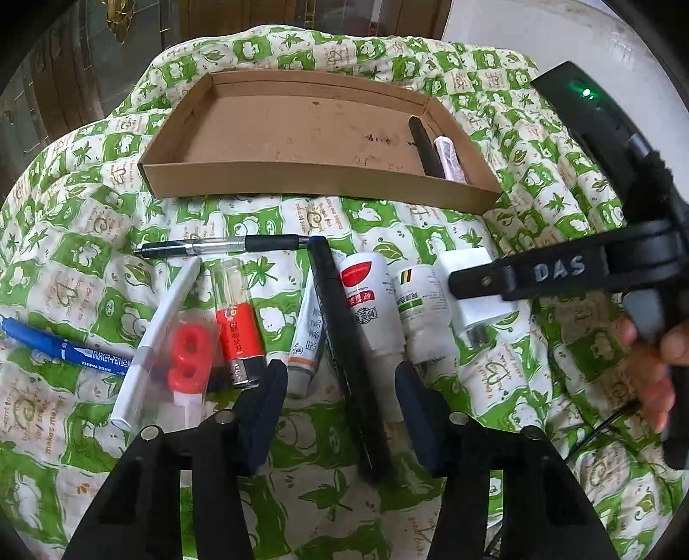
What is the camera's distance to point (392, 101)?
283 mm

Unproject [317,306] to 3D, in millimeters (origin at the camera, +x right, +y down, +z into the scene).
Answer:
(-14, 6, 154)

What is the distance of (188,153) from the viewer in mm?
191

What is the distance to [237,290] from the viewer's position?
16.0 cm

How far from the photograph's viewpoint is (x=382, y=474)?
0.099 meters

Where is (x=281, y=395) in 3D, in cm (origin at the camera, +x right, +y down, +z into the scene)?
(-2.4, 3.9, 9.8)

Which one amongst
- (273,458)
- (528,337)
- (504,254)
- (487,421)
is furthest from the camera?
(504,254)

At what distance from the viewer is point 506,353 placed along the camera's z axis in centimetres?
15.1

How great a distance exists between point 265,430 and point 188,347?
0.070 m

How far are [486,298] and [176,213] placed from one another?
24.8cm

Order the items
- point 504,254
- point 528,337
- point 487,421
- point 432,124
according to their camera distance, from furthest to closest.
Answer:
1. point 432,124
2. point 504,254
3. point 528,337
4. point 487,421

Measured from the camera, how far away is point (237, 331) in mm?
141

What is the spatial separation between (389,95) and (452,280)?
28.4cm

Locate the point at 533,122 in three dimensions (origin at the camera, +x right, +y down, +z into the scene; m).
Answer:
(0.260, -0.235, 0.225)

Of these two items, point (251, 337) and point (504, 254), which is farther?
point (504, 254)

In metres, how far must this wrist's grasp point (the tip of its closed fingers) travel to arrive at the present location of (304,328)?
0.030

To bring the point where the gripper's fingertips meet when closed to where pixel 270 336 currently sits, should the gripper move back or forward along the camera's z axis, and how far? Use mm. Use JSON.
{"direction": "forward", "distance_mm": 19}

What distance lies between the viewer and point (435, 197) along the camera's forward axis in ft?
0.673

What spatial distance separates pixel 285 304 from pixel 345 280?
40 mm

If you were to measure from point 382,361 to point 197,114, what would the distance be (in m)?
0.301

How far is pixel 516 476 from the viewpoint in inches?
1.99

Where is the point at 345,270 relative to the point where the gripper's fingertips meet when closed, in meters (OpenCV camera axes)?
(0.003, -0.050, 0.022)

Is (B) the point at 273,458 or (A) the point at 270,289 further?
(A) the point at 270,289

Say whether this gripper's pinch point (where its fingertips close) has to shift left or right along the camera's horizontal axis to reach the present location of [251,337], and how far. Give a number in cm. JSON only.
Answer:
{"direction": "left", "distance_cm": 5.0}

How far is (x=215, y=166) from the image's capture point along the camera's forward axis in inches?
5.82

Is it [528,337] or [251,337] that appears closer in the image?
[251,337]
